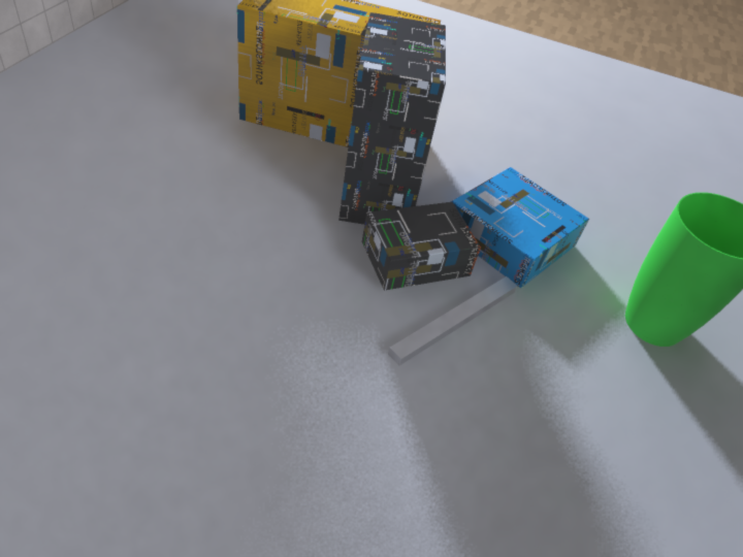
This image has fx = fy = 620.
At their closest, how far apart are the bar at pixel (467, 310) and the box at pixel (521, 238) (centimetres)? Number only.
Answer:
0.8
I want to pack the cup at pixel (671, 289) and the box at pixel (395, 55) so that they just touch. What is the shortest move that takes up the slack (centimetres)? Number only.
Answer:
21.6
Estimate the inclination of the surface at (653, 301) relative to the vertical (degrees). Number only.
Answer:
7
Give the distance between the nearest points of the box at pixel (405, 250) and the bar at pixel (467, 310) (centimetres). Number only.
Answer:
2.5
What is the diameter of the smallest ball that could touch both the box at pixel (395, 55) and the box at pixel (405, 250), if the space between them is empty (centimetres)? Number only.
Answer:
0.5
